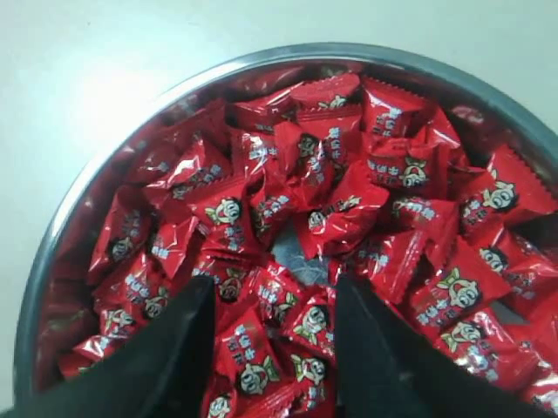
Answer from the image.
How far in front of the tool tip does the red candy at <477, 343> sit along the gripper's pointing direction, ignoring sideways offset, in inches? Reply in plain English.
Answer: The approach depth from the fingertips to the red candy at <477, 343> is about 1.0 in.
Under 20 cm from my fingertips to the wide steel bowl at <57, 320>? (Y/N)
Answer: Y
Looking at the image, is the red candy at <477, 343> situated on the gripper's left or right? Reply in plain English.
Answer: From the hand's current position, the red candy at <477, 343> is to the right.
